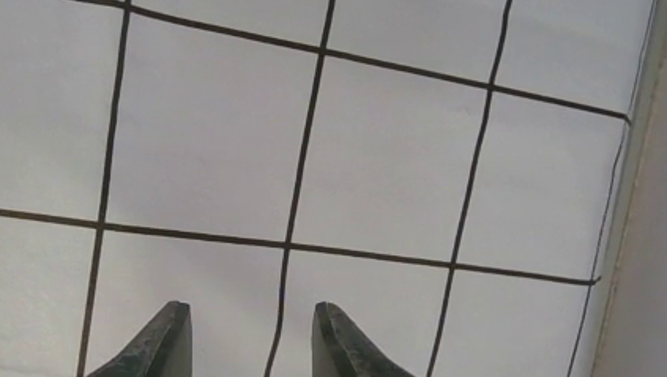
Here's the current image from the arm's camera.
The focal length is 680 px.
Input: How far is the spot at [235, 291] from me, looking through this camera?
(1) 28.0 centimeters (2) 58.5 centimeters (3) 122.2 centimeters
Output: 1
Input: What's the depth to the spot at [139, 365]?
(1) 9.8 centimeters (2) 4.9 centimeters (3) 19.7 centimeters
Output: 1
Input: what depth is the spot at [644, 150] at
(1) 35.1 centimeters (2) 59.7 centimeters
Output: 1
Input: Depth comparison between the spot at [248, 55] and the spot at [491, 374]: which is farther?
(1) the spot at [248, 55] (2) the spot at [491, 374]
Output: 2
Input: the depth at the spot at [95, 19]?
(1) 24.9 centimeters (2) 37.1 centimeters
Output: 1
